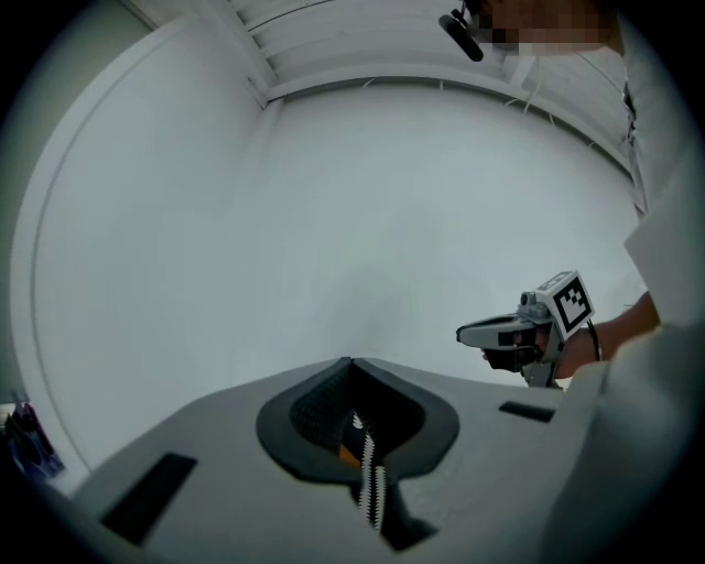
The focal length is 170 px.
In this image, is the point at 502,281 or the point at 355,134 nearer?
the point at 502,281

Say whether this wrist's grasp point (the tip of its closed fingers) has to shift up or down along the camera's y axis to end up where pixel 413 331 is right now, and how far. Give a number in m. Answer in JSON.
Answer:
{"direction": "down", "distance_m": 0.172}

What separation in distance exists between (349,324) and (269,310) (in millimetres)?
442

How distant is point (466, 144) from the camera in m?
0.717

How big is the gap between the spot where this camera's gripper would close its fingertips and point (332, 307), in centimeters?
68.0

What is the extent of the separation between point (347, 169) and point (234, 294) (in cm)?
99.4

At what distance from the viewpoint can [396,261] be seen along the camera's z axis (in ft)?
2.445

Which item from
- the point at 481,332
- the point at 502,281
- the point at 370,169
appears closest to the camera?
the point at 481,332

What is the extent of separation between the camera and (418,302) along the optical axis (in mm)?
709

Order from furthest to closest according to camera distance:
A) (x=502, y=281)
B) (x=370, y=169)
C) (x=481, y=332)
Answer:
(x=370, y=169) > (x=502, y=281) > (x=481, y=332)

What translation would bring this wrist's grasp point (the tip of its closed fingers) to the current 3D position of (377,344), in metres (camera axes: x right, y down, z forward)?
(0.117, 0.237, 0.615)

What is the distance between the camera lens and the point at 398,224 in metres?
0.759

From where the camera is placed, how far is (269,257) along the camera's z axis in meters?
0.866

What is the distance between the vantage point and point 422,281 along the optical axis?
0.715 m

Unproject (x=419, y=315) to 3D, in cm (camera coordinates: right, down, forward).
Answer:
(31.0, 15.6, 70.3)

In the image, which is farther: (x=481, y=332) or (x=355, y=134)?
(x=355, y=134)

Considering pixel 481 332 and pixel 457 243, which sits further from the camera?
pixel 457 243

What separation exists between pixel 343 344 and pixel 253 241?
2.522ft

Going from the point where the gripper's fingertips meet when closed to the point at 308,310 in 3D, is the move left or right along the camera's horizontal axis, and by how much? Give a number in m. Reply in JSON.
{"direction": "left", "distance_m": 0.209}

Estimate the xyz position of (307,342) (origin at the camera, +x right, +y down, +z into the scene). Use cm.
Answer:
(-20.9, 30.5, 78.5)

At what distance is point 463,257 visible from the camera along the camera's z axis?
0.685 m

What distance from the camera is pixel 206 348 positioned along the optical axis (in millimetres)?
748

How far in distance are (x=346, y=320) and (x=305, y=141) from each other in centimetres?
118.0

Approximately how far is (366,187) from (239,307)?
3.235 feet

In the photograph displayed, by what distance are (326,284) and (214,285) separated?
29.40 inches

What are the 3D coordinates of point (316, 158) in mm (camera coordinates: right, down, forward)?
(-205, -763, 883)

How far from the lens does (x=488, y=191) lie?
2.220ft
